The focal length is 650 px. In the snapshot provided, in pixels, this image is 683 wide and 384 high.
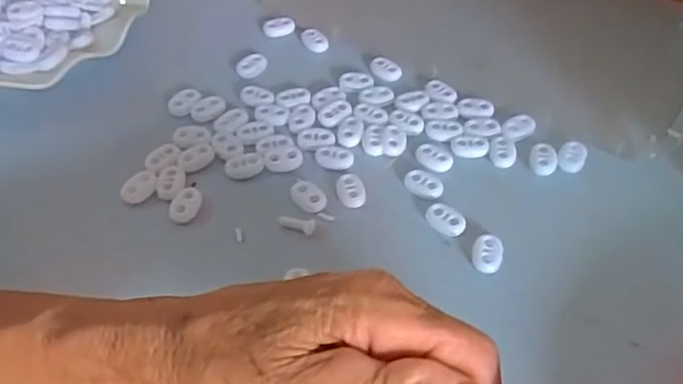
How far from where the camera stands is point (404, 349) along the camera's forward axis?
21.3cm

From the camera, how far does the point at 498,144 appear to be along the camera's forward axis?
1.247 feet

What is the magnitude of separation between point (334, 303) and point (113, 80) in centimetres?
26.7

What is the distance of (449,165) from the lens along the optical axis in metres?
0.373

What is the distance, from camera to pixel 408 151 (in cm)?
38.2

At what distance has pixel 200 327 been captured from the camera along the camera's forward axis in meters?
0.219

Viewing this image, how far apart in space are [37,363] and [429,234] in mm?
192

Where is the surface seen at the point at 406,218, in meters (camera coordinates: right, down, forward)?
(0.035, 0.014, 0.348)

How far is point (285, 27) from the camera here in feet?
1.499

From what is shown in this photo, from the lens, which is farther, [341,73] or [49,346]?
[341,73]

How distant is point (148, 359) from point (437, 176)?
0.655ft

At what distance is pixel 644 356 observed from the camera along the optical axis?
300 mm

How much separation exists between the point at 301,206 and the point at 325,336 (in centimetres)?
14.9

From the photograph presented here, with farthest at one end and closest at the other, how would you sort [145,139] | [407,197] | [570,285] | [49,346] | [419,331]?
[145,139], [407,197], [570,285], [49,346], [419,331]

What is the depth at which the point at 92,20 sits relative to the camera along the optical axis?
438mm

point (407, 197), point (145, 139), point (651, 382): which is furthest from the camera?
point (145, 139)

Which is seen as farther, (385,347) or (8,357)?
(8,357)

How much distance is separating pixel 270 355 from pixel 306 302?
0.80 inches

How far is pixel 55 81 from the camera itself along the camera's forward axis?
39.6cm

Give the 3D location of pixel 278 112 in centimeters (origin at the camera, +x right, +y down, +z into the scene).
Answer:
(-3.8, -4.9, 40.1)

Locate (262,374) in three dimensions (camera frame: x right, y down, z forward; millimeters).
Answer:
(-25, 58, 207)

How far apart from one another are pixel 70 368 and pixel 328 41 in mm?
281
